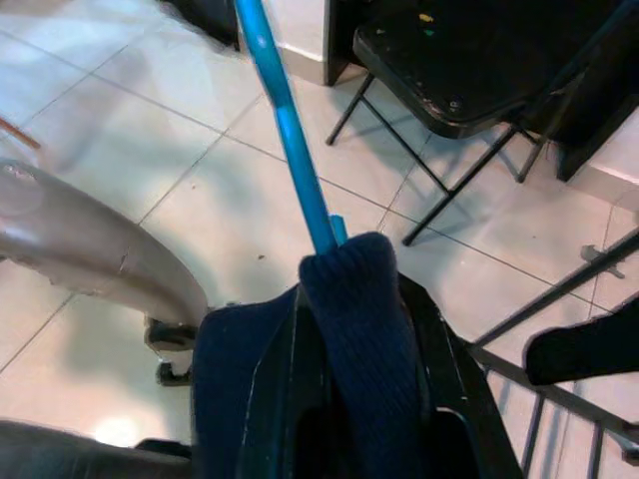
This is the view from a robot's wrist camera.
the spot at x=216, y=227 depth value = 36 inches.
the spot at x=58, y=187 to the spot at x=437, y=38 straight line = 31 inches.
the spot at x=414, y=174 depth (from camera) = 42 inches.
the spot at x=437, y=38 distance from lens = 33 inches.
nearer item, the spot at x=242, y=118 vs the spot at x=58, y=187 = The spot at x=58, y=187.
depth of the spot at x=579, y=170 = 41 inches.
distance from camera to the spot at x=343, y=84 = 49 inches.
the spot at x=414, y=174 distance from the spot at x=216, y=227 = 21 inches.
